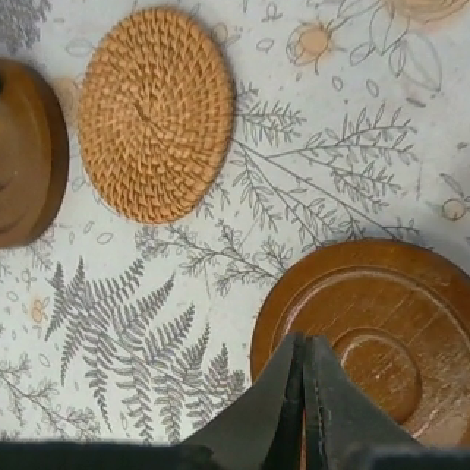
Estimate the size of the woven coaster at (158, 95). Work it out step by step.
Physical size ≈ 9.7 cm
Edges: (135, 219), (176, 12)
Size in the image = √((176 - 135)² + (219 - 12)²) = 211 px
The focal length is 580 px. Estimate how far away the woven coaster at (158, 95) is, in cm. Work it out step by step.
Distance from the camera = focal length × physical size / size in the image = 580 × 9.7 / 211 = 26.7 cm
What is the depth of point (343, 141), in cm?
23.0
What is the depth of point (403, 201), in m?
0.220
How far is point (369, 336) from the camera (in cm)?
22.4
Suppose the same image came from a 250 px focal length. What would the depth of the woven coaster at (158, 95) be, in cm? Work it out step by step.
Distance from the camera = focal length × physical size / size in the image = 250 × 9.7 / 211 = 11.5 cm
